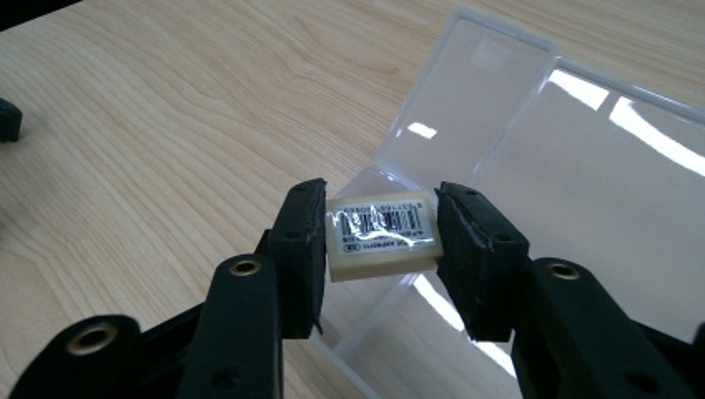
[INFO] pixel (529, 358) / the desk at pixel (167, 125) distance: 21.2 cm.
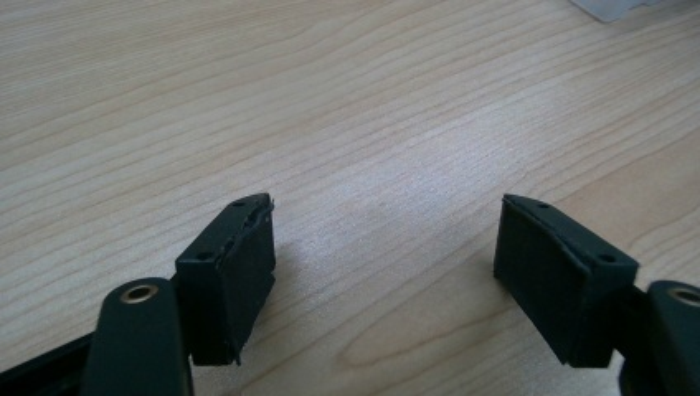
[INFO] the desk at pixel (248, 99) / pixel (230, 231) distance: 8.0 cm.
